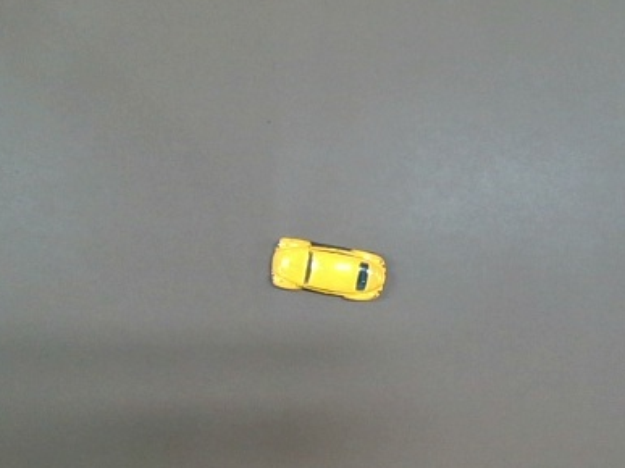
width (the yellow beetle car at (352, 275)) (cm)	4
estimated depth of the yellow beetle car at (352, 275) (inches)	22
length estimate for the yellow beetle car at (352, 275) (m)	0.11
